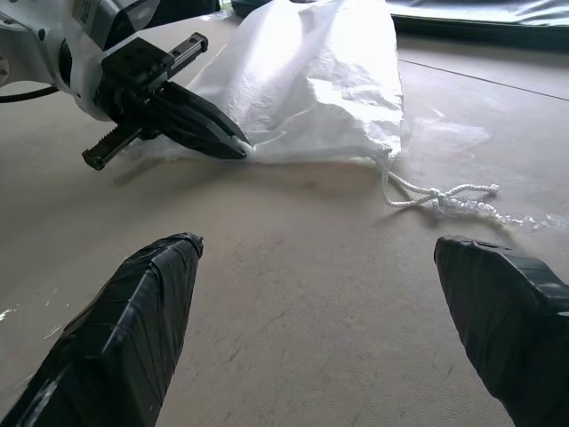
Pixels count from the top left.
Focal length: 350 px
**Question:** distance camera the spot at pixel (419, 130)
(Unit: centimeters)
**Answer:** 25.4 centimeters

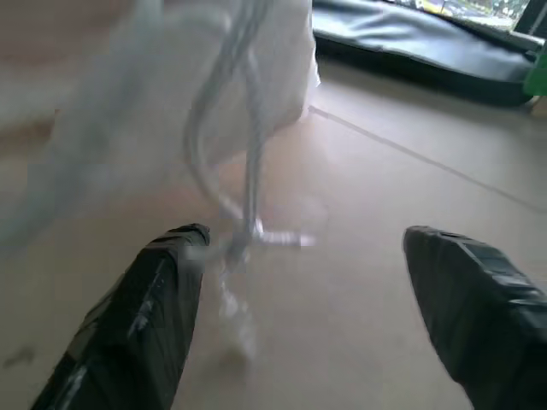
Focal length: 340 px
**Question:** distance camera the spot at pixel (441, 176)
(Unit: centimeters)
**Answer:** 24.6 centimeters

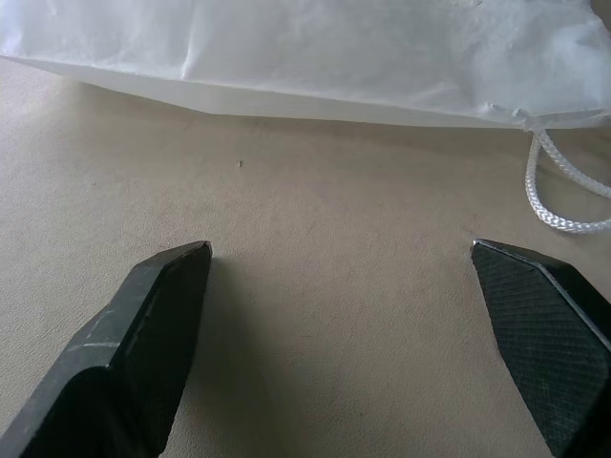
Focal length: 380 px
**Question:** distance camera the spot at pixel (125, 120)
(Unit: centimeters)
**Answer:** 13.1 centimeters

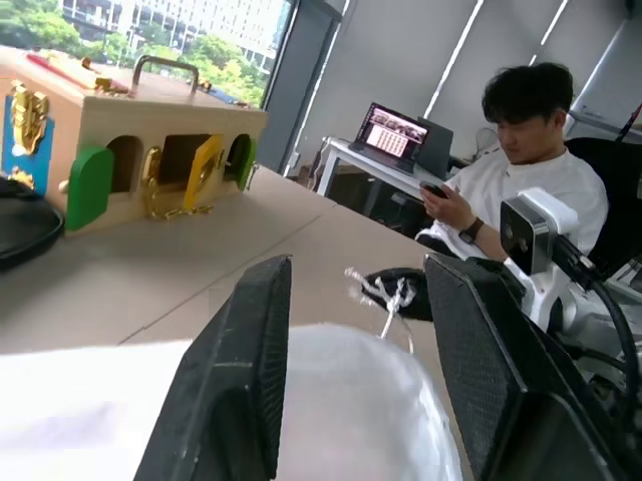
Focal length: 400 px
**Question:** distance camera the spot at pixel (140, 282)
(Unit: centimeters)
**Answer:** 33.5 centimeters

